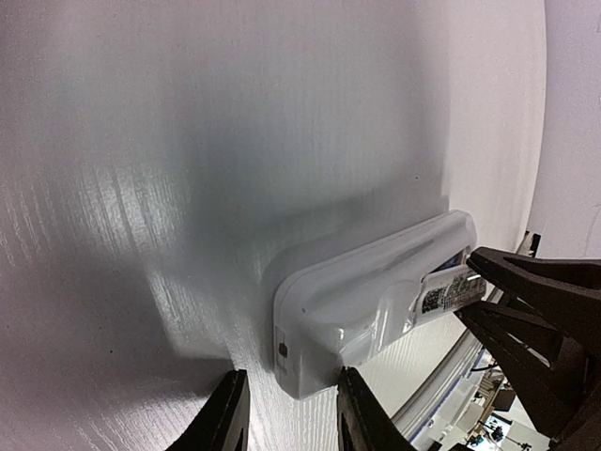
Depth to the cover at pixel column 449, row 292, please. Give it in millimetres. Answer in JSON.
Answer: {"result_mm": 122}
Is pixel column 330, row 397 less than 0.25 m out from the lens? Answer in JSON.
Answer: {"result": true}
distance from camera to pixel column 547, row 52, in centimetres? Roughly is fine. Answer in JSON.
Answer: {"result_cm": 40}
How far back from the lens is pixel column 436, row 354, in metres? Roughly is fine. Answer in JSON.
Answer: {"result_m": 0.26}
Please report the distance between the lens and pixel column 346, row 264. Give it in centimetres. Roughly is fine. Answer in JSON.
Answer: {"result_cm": 10}
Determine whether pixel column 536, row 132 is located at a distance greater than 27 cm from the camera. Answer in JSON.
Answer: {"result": true}
